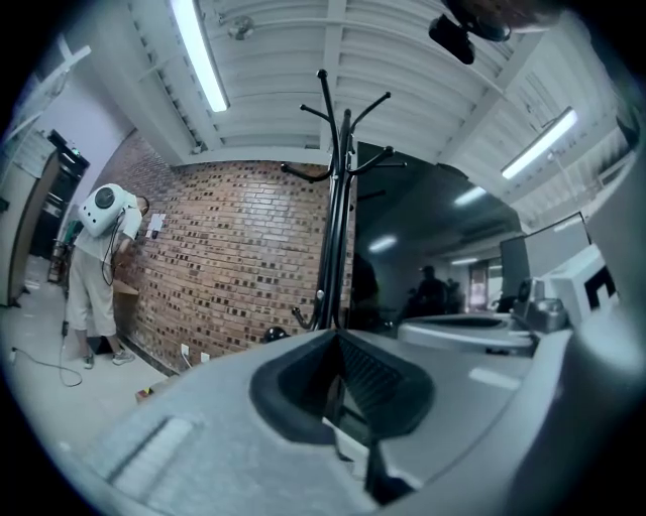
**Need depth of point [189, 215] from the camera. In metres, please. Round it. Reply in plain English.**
Point [189, 215] sits 1.2 metres from the camera.

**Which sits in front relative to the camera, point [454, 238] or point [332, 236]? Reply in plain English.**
Comparing how far point [454, 238] and point [332, 236] are from the camera, the nearer is point [332, 236].

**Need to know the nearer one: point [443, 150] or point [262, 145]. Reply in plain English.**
Between point [443, 150] and point [262, 145], the one more in the foreground is point [443, 150].

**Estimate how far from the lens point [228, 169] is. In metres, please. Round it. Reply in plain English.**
Measured from the camera, point [228, 169] is 1.3 metres away.

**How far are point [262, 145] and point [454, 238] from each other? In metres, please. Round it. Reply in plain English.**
The straight-line distance between point [262, 145] and point [454, 238] is 2.1 metres.

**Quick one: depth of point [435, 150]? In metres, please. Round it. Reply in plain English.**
Point [435, 150] is at a depth of 1.3 metres.

